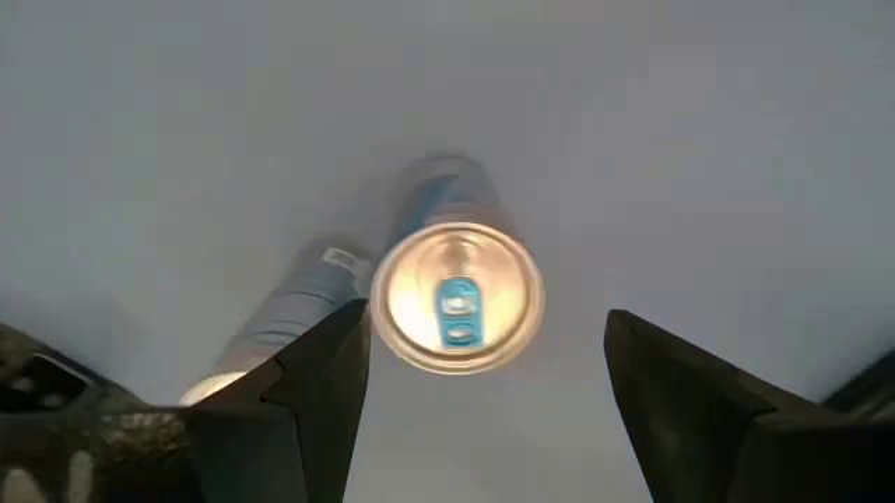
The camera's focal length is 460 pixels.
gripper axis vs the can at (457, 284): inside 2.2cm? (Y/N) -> Y.
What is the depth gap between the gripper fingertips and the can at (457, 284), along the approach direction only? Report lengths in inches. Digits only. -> 1.6
